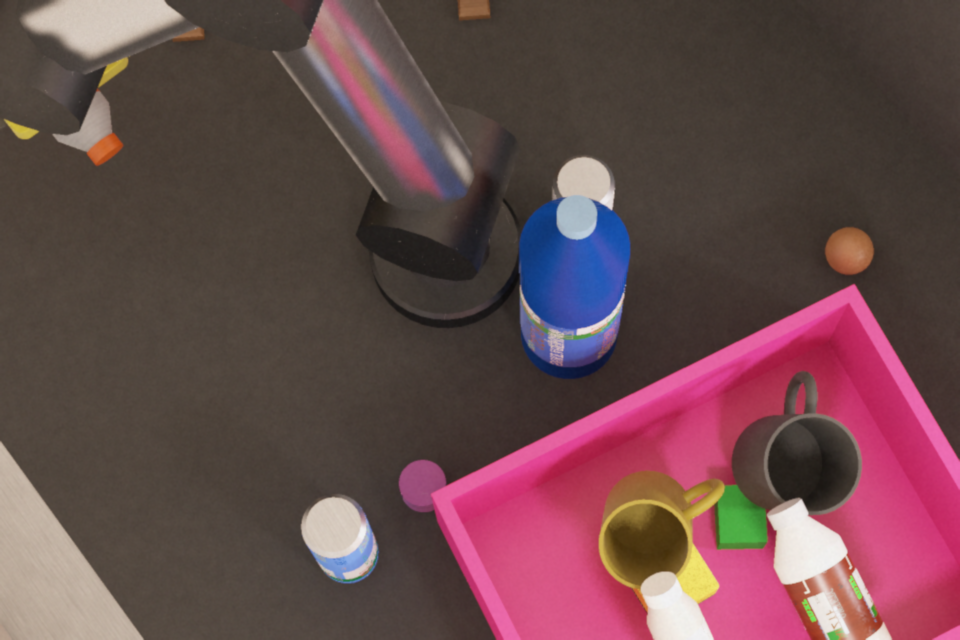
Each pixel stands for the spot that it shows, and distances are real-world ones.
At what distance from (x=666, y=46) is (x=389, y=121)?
0.490m

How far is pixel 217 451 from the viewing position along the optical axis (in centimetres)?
169.5

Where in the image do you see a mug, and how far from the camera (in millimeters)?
(797, 456), 1635 millimeters

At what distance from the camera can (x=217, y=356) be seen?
1722mm

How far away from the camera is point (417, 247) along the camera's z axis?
155.2 cm

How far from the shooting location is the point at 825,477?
5.321ft

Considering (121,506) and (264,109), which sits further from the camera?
(264,109)

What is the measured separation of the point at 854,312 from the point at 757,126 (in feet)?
0.845

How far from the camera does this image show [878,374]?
5.283ft

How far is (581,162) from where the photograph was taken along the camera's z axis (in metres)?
1.624

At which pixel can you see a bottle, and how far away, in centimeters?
(672, 610), 149.7 centimeters

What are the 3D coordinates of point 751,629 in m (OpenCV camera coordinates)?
(0.235, 0.268, 1.633)

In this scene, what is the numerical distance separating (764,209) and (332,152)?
1.336 ft

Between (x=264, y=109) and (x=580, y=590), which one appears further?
(x=264, y=109)

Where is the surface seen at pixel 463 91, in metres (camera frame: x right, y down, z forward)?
(-0.016, -0.217, 1.793)

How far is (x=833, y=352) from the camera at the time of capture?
5.592ft

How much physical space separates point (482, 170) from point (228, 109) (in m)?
0.354

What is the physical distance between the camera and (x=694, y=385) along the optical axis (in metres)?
1.603
